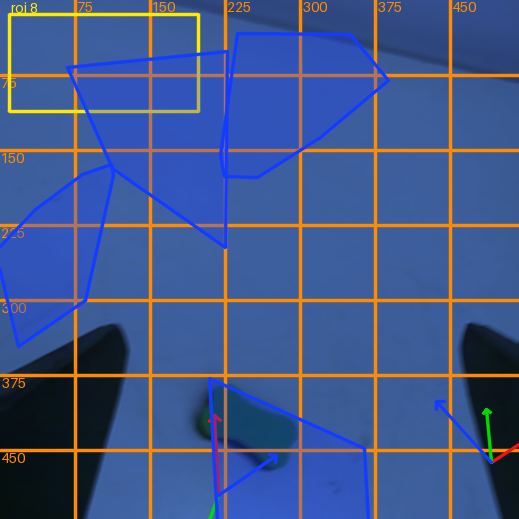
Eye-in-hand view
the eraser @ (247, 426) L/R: left
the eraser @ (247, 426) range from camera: 42.3 cm
